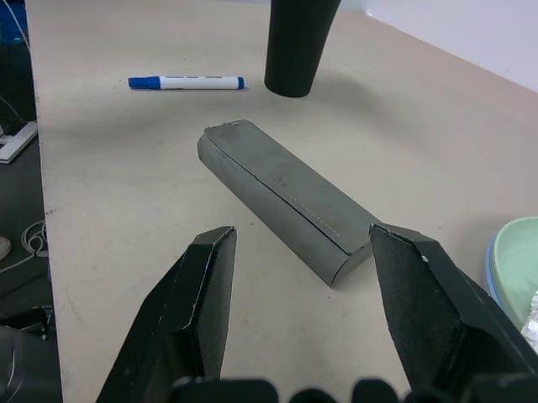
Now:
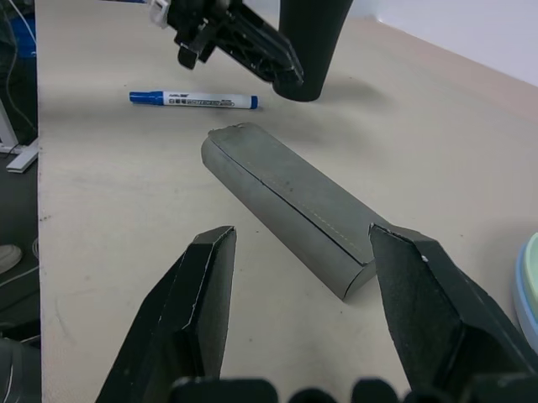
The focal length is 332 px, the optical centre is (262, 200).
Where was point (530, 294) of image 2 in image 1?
[496, 279]
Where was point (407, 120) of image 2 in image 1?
[393, 117]
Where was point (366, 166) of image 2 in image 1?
[353, 162]
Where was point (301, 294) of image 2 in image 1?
[292, 281]
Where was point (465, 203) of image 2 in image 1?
[444, 197]
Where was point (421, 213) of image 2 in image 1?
[403, 206]
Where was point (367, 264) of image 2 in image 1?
[352, 253]
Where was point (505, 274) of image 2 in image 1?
[477, 262]
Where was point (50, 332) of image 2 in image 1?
[63, 316]
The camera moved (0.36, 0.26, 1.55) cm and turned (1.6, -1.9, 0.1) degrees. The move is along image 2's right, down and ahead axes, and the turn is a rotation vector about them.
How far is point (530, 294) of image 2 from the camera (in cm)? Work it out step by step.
Same point in image 1: (496, 279)
Lens distortion: too large to triangulate
Estimated depth ≈ 18.1 cm
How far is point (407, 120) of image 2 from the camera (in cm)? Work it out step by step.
Same point in image 1: (393, 117)
Lens distortion: small
With the camera's turn undone = (393, 117) rotated by (-1.6, 1.9, -0.1) degrees = (405, 125)
Parallax in y = 125 - 120 = 5 px, too small to triangulate
Estimated depth ≈ 39.7 cm
